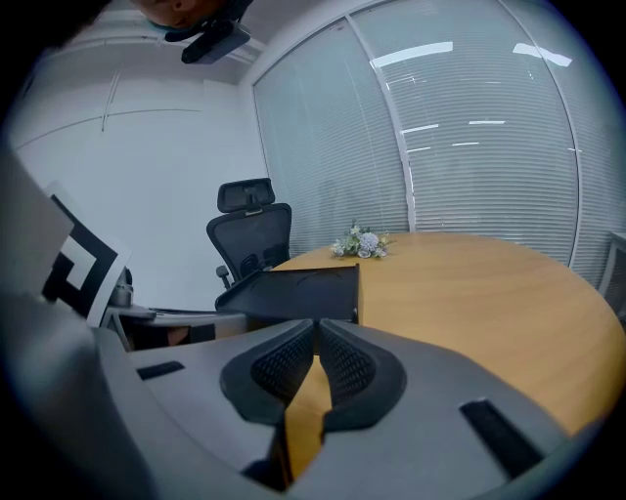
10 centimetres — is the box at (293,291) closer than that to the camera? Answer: nope
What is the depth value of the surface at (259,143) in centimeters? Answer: 111 centimetres
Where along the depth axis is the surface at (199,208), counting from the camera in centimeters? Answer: 94 centimetres
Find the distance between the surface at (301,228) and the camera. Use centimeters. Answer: 116 centimetres
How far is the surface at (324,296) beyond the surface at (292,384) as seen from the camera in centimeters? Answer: 12 centimetres
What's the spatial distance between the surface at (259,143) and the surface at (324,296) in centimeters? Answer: 145 centimetres
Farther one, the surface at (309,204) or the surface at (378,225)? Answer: the surface at (309,204)
